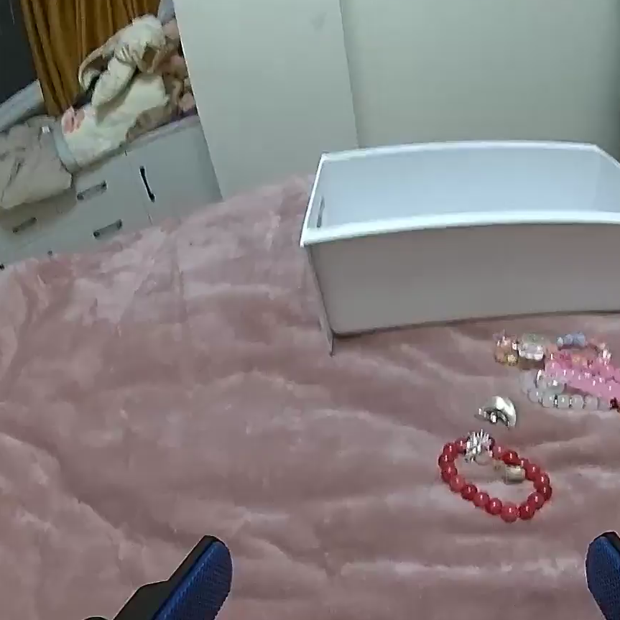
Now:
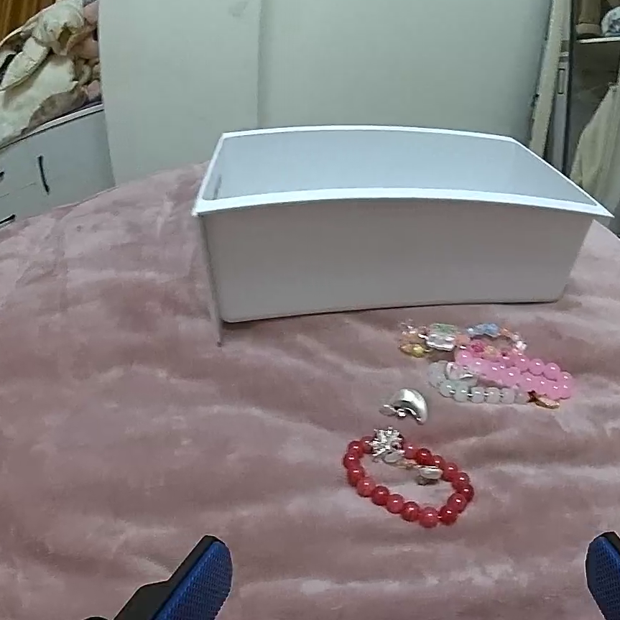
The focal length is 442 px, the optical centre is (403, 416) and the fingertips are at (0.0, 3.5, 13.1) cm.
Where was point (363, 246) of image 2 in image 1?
[460, 265]
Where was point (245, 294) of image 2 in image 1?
[353, 308]
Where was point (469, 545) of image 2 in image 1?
[544, 539]
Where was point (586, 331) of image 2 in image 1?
out of view
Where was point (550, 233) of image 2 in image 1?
out of view
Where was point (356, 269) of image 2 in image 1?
[455, 285]
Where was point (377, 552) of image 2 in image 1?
[461, 541]
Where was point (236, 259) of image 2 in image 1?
[344, 279]
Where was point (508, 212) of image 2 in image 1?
[592, 230]
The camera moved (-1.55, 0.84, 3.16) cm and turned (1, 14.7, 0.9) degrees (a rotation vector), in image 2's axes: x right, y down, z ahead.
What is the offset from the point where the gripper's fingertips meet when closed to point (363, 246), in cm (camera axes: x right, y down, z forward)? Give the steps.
In image 1: (460, 265)
Lens distortion: too large to triangulate
Depth ≈ 27.4 cm
Right of the camera ≈ -2.6 cm
Down from the camera ≈ -11.2 cm
From the fingertips = (right, down, depth) − fingertips = (-2.6, -11.2, 27.4) − (0.0, 3.5, 13.1) = (-2.6, -14.7, 14.3) cm
Between the fingers? no
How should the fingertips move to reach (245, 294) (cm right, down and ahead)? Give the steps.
In image 1: (353, 308)
Lens distortion: too large to triangulate
Depth ≈ 28.1 cm
Right of the camera ≈ -10.8 cm
Down from the camera ≈ -8.4 cm
From the fingertips = (right, down, depth) − fingertips = (-10.8, -8.4, 28.1) − (0.0, 3.5, 13.1) = (-10.8, -11.9, 15.0) cm
Between the fingers? no
